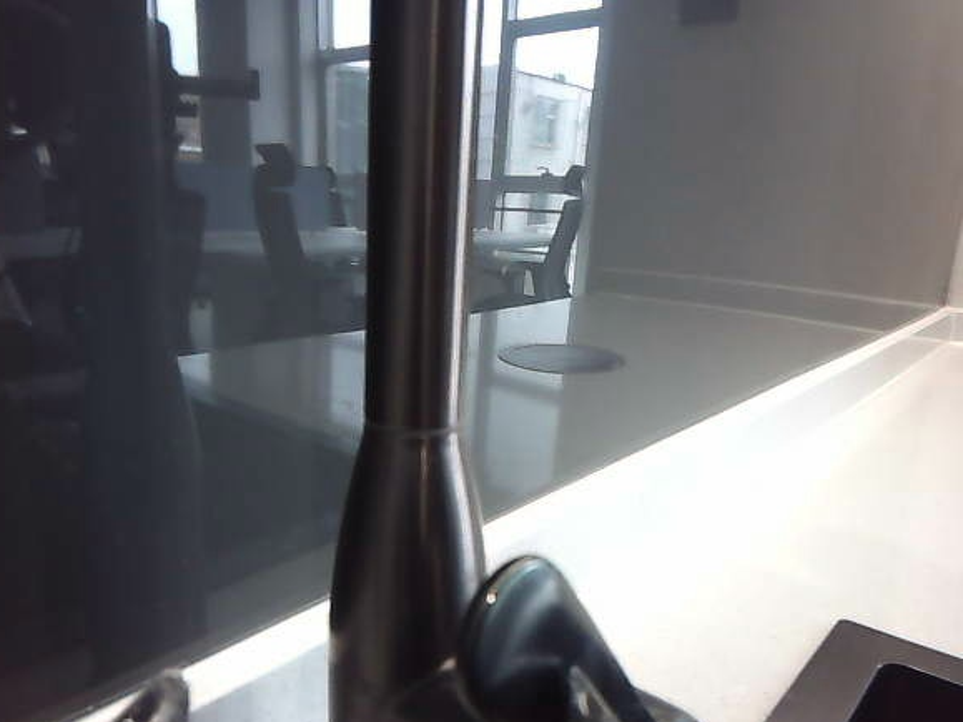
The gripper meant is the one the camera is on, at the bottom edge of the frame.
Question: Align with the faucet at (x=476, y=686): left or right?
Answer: I'd say right.

